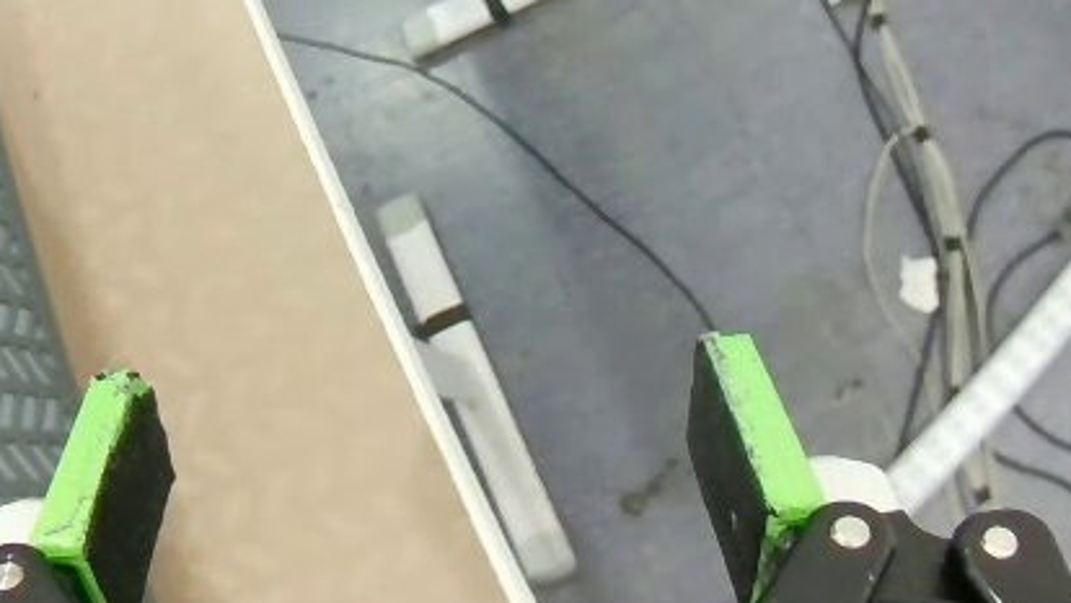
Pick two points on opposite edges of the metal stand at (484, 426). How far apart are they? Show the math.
Physical size ≈ 52.1 cm
Edge pixels: (388, 205), (552, 580)
Apparent size = √((552 - 388)² + (580 - 205)²) = 409 px
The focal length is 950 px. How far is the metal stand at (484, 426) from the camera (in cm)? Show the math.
Distance = focal length · physical size / apparent size = 950 · 52.1 / 409 = 121.0 cm
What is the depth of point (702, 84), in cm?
118.7
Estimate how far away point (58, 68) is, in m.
0.351
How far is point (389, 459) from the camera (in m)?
0.282
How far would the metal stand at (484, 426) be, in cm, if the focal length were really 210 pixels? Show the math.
Distance = focal length · physical size / apparent size = 210 · 52.1 / 409 = 26.8 cm
